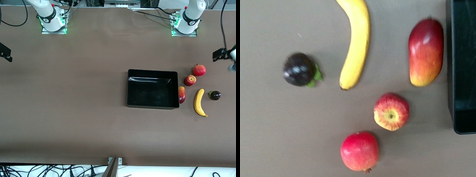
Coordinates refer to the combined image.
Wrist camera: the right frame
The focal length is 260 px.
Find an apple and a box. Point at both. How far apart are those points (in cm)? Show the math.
Apple: pixel (391, 111), depth: about 48.1 cm
Box: pixel (460, 124), depth: about 47.5 cm
Offset in the image plane: about 12.9 cm
Depth offset = 48.1 - 47.5 = 0.6 cm
Straight-line distance = sqrt(offset in the image plane^2 + depth offset^2) = sqrt(12.9^2 + 0.6^2) = 12.9 cm
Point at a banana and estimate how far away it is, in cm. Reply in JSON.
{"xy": [353, 32], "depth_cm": 46.0}
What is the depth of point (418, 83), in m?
0.483
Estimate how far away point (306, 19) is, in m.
0.485
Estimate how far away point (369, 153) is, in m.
0.514
